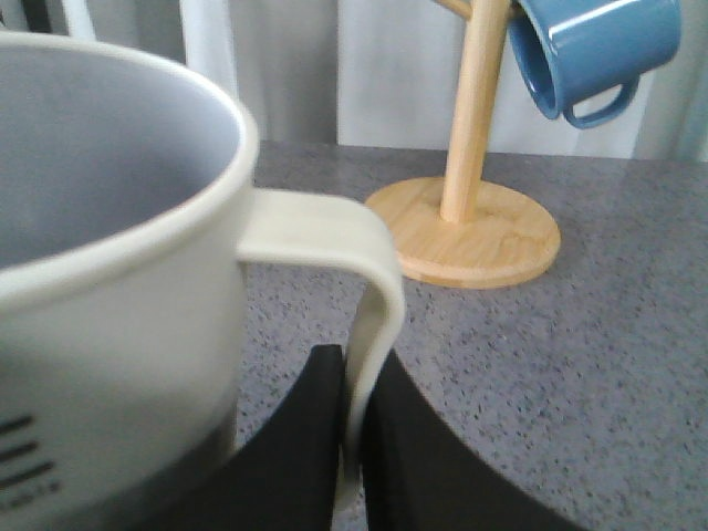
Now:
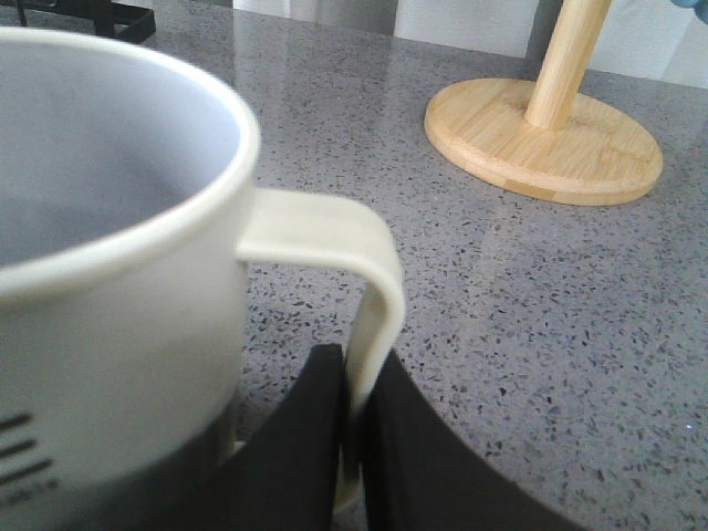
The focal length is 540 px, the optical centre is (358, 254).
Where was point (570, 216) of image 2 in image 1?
[476, 300]
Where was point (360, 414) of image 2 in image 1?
moved
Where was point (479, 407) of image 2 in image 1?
hidden
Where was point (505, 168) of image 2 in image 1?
[418, 265]
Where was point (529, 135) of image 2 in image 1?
[442, 231]
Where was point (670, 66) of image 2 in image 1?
[579, 145]
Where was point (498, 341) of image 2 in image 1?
hidden
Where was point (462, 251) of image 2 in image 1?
hidden
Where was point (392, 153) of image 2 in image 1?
hidden
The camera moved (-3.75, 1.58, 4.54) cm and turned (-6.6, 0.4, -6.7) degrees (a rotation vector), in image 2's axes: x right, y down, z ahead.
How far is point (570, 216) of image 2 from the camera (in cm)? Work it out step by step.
In image 1: (476, 300)
Lens distortion: small
With the camera's turn undone = (476, 300) rotated by (6.6, -0.4, 6.7) degrees = (469, 251)
Parallax in x = 469 - 570 = -101 px
Pixels from centre = 469 - 358 = 111 px
Depth = (focal length · move right - pixels from centre · move ahead) / parallax = (540 · (-3.75) - 111 · 4.54) / (-101) = (-2025 - 503.94) / (-101) = -2528.94 / (-101) = 25.0 cm
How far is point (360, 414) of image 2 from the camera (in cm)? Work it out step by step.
In image 1: it moved, so can't triangulate
Depth ≈ 9.5 cm
